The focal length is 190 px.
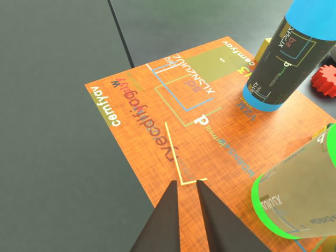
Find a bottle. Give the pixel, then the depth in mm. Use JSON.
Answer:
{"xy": [292, 53], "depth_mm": 195}

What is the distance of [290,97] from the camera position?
284 millimetres

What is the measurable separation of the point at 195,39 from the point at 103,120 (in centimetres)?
78.5

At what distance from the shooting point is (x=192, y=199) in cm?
19.0

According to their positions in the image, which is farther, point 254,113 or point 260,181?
point 254,113

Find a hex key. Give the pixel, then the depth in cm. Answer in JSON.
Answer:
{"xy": [176, 162], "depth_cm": 20.7}

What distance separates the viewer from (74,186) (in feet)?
2.683

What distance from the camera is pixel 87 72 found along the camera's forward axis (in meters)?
1.203

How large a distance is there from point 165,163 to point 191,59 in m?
0.185

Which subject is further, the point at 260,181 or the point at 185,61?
the point at 185,61

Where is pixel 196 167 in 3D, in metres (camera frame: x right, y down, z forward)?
(0.031, 0.045, 0.210)

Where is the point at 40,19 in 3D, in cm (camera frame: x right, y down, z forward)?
(-96.9, -80.9, 146.8)

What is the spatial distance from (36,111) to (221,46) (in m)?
1.034

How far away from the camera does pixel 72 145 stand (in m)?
0.920

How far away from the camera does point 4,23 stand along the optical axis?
1.405 metres

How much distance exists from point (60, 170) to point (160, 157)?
0.805 metres

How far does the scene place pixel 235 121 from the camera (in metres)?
0.249

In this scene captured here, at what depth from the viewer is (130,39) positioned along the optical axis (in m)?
0.329

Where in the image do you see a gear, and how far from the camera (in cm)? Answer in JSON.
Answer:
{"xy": [325, 80], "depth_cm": 28.7}

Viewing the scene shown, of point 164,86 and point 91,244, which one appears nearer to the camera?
point 164,86
